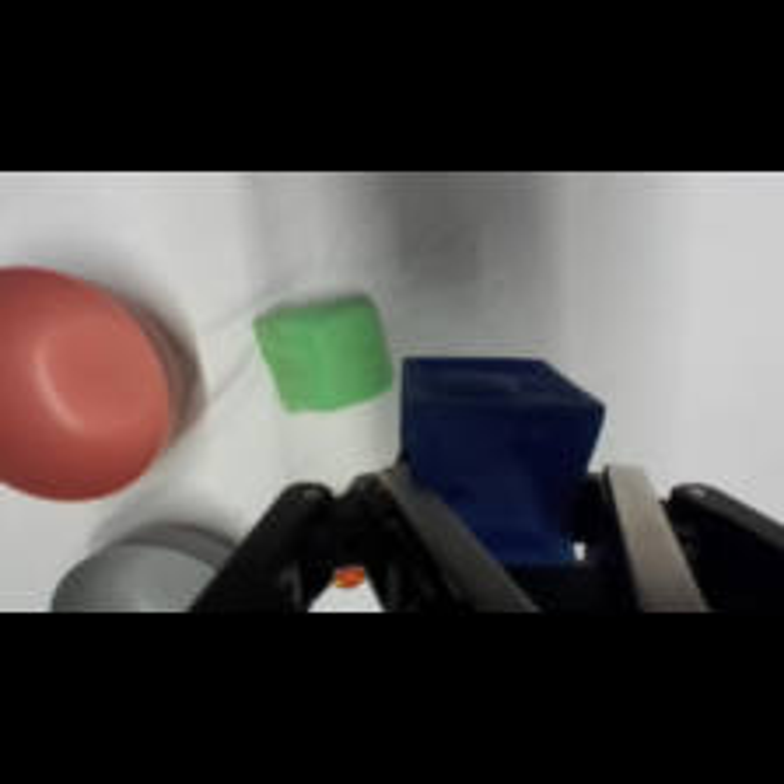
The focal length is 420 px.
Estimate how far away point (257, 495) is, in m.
0.38
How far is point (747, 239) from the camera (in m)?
0.32
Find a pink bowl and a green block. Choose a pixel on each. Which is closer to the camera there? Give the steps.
Pink bowl: pixel (92, 390), depth ≈ 35.6 cm
Green block: pixel (334, 355), depth ≈ 30.8 cm
Depths: 30.8 < 35.6
Answer: green block
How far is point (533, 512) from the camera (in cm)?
12.1
